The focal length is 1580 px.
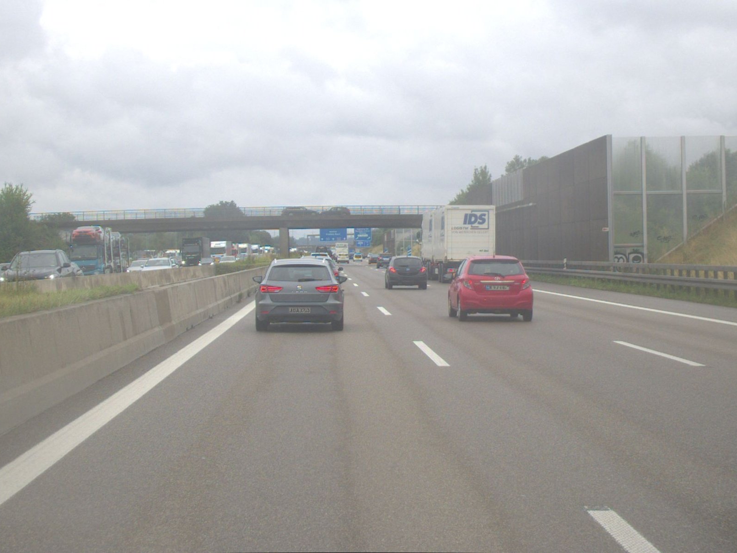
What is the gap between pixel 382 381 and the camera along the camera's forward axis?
18.7 meters

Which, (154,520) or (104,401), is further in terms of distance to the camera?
(104,401)

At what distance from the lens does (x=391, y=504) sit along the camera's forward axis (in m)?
9.63

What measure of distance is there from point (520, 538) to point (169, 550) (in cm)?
189

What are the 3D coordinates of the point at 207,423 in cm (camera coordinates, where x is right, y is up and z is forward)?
(-144, -130, 1411)

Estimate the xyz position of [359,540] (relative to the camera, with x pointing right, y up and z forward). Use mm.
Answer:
(-48, -1406, 8482)

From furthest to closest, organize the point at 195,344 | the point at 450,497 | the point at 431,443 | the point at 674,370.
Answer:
1. the point at 195,344
2. the point at 674,370
3. the point at 431,443
4. the point at 450,497

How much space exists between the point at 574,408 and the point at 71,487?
21.9 feet

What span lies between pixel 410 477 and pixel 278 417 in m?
3.65

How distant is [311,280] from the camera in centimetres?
2902

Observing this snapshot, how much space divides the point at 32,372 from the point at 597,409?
5460mm

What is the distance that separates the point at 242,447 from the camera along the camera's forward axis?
12.2 m

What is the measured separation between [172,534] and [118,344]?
1144 cm

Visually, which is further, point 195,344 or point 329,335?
point 329,335

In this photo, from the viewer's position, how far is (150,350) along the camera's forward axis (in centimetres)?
2258

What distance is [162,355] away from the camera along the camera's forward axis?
23.1 m

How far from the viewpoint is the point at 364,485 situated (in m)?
10.4

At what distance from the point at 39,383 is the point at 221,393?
2.86 m

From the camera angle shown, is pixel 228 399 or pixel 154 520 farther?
pixel 228 399

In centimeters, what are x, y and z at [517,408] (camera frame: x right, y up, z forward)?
(145, -128, 1543)

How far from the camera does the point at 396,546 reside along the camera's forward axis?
8.31 m

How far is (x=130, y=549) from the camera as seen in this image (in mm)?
8120

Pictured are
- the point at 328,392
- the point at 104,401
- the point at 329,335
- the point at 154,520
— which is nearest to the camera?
the point at 154,520
